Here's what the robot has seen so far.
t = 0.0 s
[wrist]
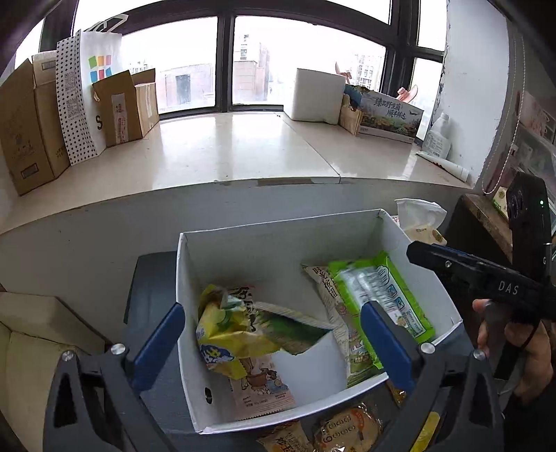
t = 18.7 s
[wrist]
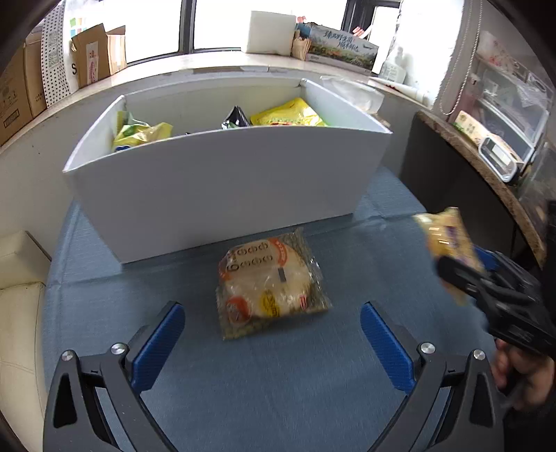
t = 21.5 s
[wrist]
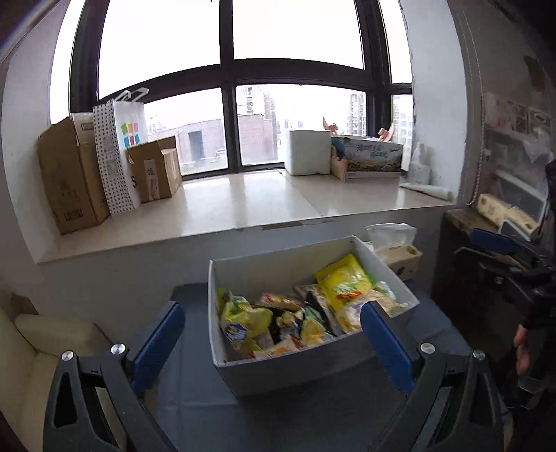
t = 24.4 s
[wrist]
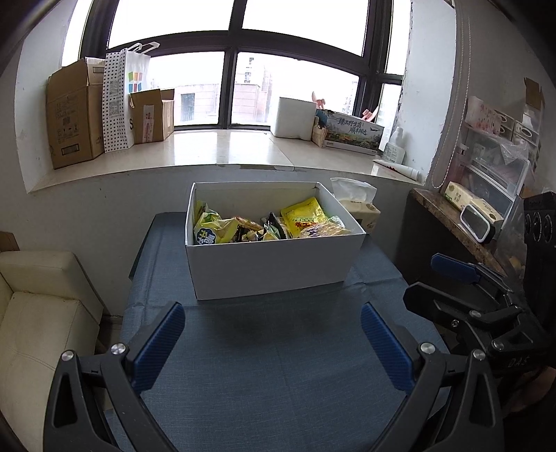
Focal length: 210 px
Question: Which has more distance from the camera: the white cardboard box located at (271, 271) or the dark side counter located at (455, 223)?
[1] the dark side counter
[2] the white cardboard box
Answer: 1

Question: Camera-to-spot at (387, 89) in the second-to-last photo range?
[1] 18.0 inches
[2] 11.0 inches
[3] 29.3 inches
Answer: 3

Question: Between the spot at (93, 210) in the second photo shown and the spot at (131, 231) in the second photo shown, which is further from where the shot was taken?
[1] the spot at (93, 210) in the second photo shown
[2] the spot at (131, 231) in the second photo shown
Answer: 2

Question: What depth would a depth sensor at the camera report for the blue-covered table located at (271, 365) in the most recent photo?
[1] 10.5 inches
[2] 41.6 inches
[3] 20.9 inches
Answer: 1

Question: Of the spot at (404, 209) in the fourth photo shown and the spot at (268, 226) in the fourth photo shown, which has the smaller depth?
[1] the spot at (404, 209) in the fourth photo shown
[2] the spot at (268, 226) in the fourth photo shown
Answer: 2

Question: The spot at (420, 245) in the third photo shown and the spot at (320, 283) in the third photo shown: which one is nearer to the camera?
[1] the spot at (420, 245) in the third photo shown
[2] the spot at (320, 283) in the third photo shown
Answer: 2

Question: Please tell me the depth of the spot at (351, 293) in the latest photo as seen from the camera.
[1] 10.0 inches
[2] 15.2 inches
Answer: 2

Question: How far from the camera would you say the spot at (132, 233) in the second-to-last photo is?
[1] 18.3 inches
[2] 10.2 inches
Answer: 1

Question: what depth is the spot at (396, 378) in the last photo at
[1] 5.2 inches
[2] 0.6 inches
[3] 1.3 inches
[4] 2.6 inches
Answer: 4

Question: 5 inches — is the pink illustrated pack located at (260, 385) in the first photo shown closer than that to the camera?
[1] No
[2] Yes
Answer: 1

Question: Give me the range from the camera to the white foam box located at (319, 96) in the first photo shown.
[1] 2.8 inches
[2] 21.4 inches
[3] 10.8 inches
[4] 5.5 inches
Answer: 2

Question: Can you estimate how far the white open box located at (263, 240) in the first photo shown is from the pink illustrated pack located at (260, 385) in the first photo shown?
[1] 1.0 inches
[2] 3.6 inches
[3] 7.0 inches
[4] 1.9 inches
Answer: 3

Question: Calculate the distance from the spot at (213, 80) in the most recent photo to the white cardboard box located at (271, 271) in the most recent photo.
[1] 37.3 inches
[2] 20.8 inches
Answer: 1

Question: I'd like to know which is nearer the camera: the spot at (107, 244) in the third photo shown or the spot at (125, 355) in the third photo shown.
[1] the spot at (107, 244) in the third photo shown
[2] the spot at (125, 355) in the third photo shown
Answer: 2

